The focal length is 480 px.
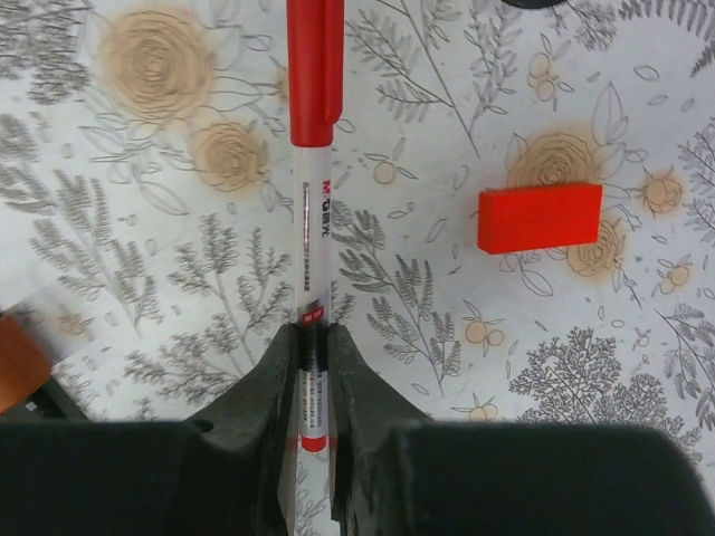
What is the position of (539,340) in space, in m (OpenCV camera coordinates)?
(0.089, 0.035, 0.245)

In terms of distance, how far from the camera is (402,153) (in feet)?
0.670

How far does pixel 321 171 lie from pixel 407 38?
0.101 m

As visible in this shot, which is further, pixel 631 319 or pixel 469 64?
pixel 631 319

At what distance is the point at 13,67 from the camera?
16.4 cm

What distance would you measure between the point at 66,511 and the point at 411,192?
0.629 feet

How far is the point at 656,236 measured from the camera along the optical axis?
24.2 cm

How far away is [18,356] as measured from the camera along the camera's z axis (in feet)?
0.578

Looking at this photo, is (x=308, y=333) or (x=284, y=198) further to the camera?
(x=284, y=198)

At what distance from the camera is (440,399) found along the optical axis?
24.3 cm

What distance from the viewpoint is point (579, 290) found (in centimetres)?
24.2

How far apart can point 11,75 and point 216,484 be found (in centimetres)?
19.5

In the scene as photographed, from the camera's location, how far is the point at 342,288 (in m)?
0.215

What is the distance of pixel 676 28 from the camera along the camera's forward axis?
0.703 ft

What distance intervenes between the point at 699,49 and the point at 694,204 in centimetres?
6.8

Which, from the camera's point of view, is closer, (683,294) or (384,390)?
(384,390)

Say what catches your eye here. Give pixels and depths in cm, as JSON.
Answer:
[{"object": "red-capped marker", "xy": [314, 168], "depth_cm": 11.9}, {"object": "red block", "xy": [541, 218], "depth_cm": 21.2}]

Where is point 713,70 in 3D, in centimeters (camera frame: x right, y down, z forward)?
(15.4, -8.6, 22.3)
